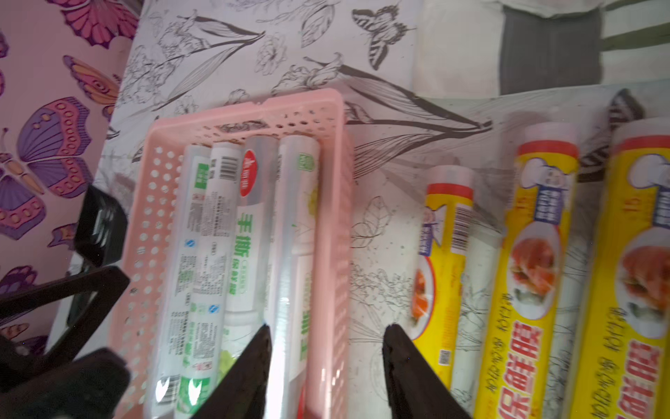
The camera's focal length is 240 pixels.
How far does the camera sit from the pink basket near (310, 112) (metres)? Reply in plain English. The pink basket near (310, 112) is at a depth of 0.235 meters.
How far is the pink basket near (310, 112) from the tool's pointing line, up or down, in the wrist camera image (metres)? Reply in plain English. In the eye-in-hand camera, the up/down gap between the gripper's aim and the pink basket near (310, 112) is 0.060 meters up.
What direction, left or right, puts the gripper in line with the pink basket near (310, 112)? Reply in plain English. With respect to the fingers, the pink basket near (310, 112) is located on the left.
